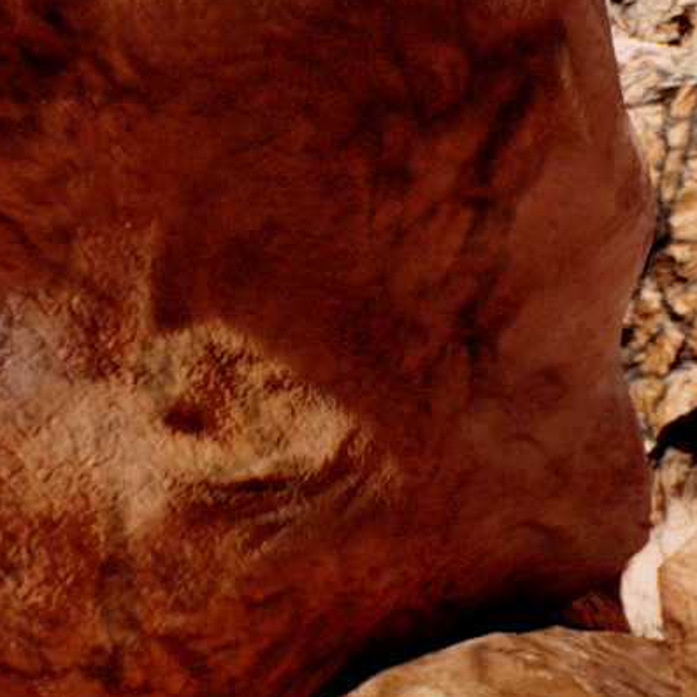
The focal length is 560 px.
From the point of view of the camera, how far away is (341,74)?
4032 millimetres

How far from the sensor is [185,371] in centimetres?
463

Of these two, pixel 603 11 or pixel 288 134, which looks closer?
pixel 288 134

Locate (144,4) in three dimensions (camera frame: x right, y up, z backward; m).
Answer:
(-1.34, 2.29, -3.61)

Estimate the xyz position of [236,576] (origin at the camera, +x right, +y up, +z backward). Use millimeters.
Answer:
(-966, -1969, -5170)

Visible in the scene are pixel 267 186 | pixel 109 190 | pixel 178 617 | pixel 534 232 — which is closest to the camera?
pixel 109 190

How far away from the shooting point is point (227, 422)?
4.81 meters

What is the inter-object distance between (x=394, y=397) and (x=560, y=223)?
7.93ft

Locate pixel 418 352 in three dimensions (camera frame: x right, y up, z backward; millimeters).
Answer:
(693, -15, -5444)

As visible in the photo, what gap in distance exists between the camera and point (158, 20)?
3.66m

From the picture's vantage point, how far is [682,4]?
188 ft

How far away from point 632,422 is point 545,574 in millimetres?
2603

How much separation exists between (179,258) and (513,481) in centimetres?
465

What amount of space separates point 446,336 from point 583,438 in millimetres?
3140

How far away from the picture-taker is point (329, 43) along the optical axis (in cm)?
392

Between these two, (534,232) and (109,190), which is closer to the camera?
(109,190)

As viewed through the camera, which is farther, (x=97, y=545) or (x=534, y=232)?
(x=534, y=232)

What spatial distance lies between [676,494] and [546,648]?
20.4 m

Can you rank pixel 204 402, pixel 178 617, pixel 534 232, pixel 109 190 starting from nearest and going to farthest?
pixel 109 190
pixel 204 402
pixel 178 617
pixel 534 232

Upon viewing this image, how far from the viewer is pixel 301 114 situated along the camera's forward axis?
4.10m

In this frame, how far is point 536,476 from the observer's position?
7102 millimetres

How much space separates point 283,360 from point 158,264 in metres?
1.31

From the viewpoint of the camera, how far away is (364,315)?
16.8 ft
